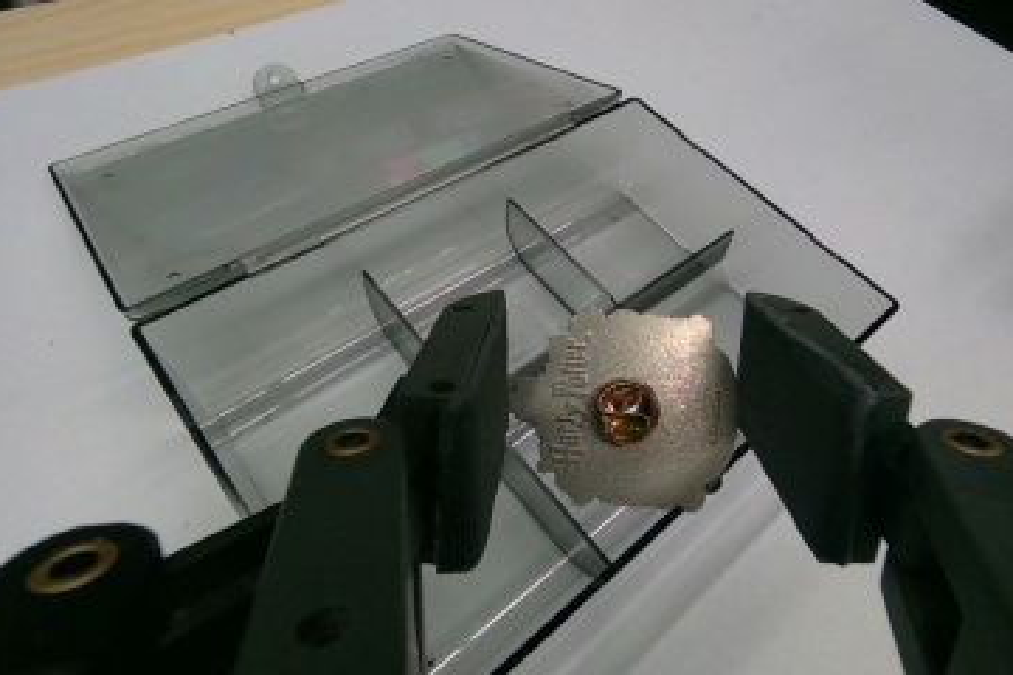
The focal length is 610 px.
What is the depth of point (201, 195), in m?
0.23
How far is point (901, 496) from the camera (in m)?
0.07
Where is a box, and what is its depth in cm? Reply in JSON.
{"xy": [451, 170], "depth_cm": 19.9}
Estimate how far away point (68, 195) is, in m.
0.21
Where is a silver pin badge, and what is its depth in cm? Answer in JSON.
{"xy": [626, 406], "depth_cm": 10.3}
